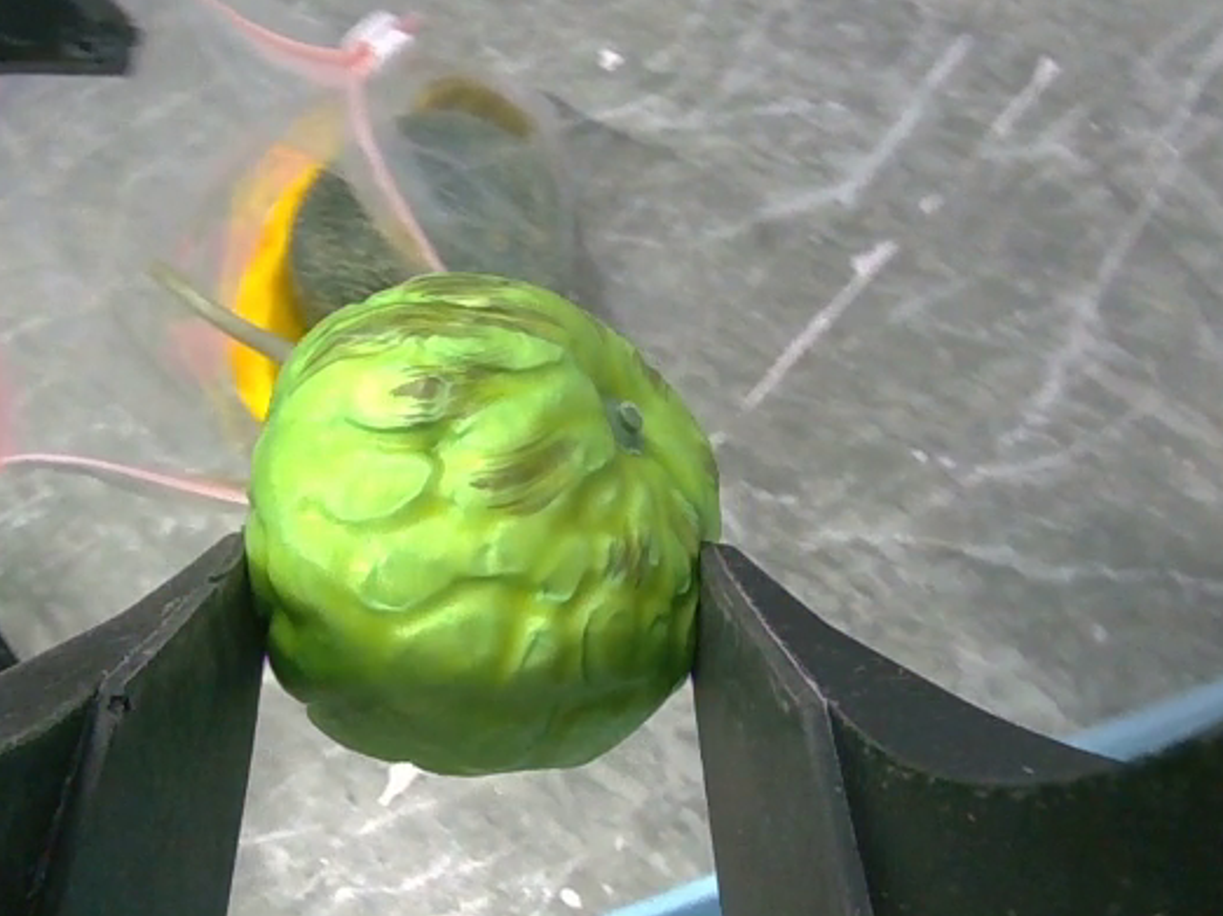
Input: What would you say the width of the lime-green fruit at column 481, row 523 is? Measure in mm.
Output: 59 mm
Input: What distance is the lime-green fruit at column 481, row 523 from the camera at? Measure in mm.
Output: 121 mm
